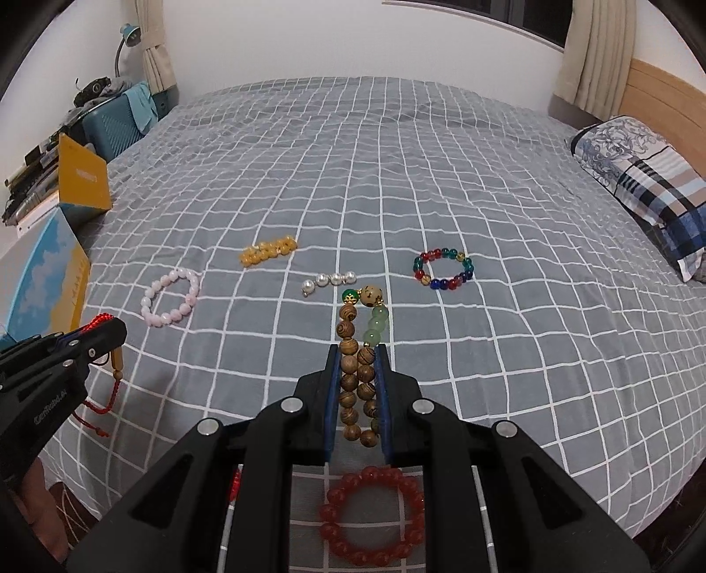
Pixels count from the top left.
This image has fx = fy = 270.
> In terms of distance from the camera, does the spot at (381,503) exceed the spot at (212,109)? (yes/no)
No.
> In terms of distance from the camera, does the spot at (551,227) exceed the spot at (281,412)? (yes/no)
Yes.
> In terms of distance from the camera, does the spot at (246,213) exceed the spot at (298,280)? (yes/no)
Yes.
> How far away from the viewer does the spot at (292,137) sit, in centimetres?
57.9 cm.
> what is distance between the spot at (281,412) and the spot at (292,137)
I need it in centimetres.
66.6 cm.
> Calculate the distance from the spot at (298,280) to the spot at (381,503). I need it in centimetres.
20.7 cm.
